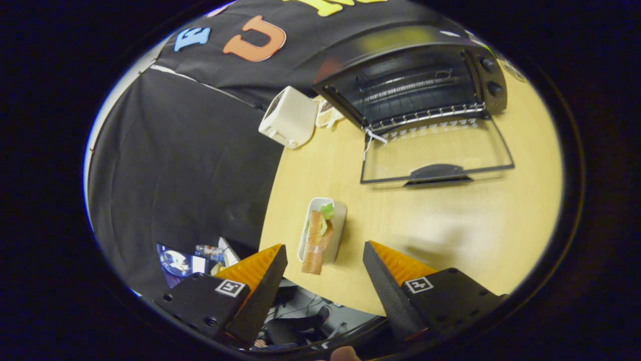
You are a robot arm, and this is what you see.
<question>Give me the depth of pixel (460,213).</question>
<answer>16.9 cm.</answer>
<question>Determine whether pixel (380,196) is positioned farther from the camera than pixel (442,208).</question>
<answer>Yes.</answer>
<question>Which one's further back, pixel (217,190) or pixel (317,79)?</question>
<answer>Pixel (217,190).</answer>
